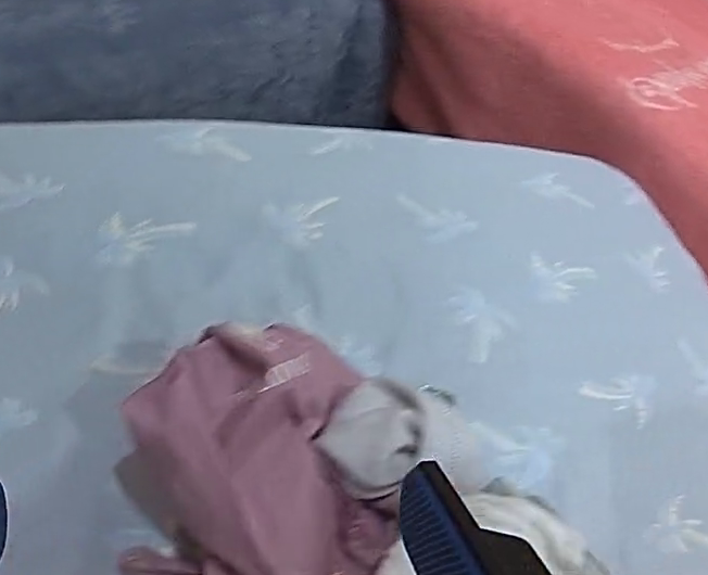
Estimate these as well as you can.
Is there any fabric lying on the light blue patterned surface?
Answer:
Yes, there is some crumpled fabric lying on it.
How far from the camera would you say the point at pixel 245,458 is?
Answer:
around 21.0cm
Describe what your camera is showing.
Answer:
A dark gripper finger reaches in over a bundle of mauve, white and grey fabric on a light blue patterned surface, with blue-grey and red coverings behind it.
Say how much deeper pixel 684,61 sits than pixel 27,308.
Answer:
around 37.0cm
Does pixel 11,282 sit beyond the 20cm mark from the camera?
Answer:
yep
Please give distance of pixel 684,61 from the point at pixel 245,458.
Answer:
around 69.2cm
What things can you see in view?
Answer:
I can see a crumpled mauve cloth, some white and grey fabric, a light blue patterned surface, a dark blue-grey covering, a red covering and part of my gripper.
